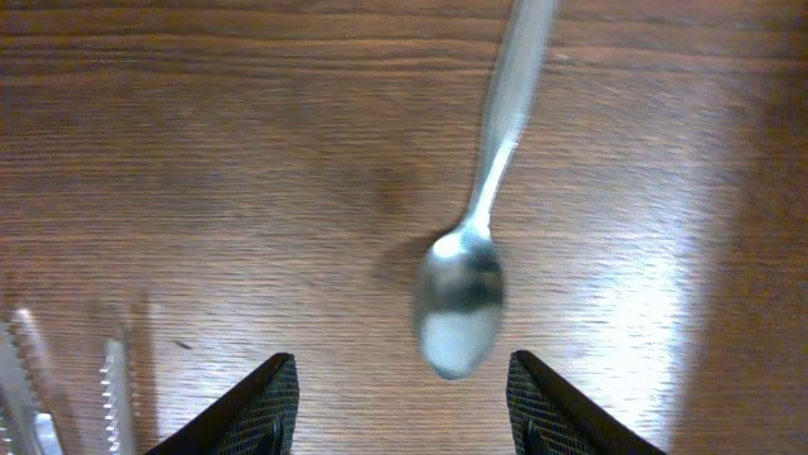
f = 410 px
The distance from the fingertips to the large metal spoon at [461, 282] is 1.4 in.
